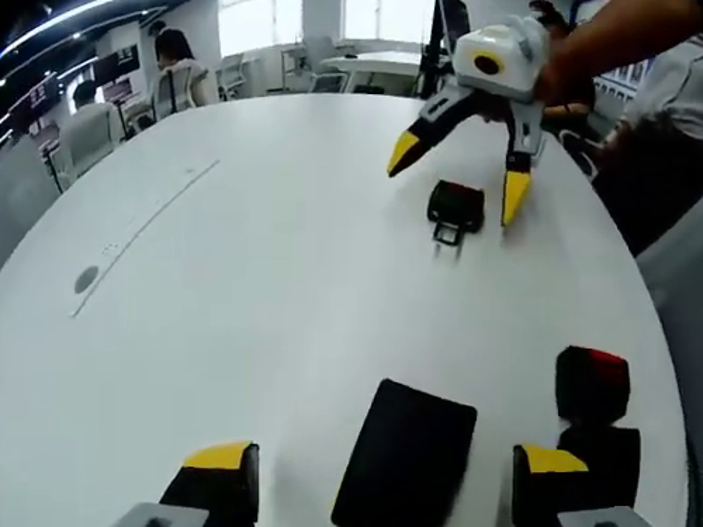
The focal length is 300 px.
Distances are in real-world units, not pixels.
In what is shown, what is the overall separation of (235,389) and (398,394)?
0.330ft

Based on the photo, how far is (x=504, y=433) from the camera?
13.2 centimetres

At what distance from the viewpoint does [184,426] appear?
0.141 metres

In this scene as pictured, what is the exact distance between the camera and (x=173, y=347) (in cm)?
18.1

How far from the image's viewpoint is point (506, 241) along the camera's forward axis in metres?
0.250

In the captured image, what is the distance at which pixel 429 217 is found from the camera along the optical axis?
0.262 metres

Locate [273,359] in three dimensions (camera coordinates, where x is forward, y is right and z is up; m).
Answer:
(0.174, -0.050, -0.058)

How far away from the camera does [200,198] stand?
0.325 metres

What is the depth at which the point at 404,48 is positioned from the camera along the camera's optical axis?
286.3 centimetres

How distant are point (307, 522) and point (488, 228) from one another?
274mm

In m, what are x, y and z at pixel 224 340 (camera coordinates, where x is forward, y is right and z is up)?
(0.185, -0.087, -0.050)

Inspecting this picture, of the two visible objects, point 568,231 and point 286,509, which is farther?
point 568,231

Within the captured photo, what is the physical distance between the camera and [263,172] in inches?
14.05

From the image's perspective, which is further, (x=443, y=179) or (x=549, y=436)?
(x=443, y=179)

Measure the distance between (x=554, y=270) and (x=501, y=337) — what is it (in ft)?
0.338

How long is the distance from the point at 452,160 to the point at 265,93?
4285 mm

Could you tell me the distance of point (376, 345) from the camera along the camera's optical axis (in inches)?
7.07

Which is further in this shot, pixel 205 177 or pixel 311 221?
pixel 205 177

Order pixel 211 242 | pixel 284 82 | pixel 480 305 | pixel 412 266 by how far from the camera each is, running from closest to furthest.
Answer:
pixel 480 305
pixel 412 266
pixel 211 242
pixel 284 82

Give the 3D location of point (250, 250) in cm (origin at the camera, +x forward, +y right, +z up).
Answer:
(24.8, -8.7, 1.3)

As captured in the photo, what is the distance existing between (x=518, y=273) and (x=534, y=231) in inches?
3.05

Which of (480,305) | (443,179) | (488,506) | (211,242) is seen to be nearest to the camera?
(488,506)

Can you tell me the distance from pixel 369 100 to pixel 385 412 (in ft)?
2.230
